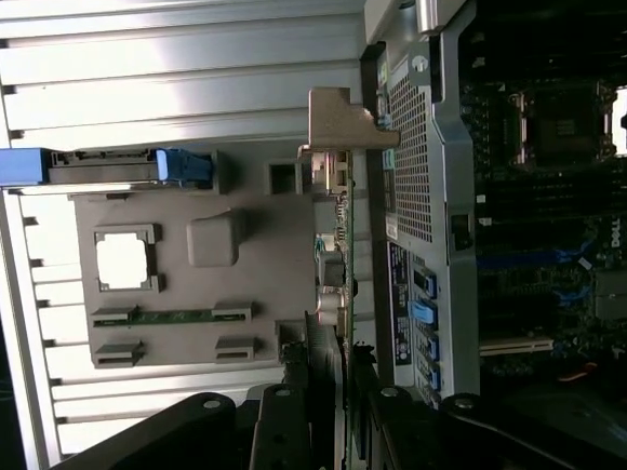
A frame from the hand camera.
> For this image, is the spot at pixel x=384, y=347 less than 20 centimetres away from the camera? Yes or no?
No
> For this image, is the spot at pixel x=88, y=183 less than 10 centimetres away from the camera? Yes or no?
No
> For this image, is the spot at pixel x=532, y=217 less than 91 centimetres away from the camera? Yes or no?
Yes
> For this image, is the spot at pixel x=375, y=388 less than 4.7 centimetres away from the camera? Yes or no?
No
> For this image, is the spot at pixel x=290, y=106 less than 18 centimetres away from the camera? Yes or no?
No
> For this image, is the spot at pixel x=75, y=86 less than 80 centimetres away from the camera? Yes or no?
Yes
